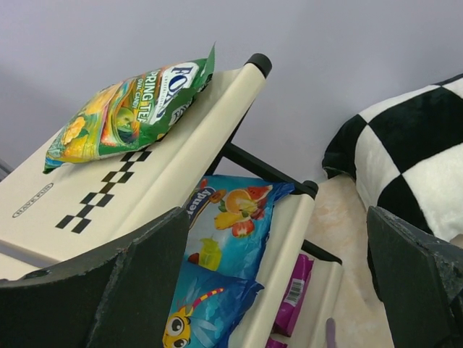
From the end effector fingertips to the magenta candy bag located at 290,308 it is 40.6 cm.
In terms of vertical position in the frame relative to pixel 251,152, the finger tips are further down.
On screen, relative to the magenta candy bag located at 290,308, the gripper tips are higher.
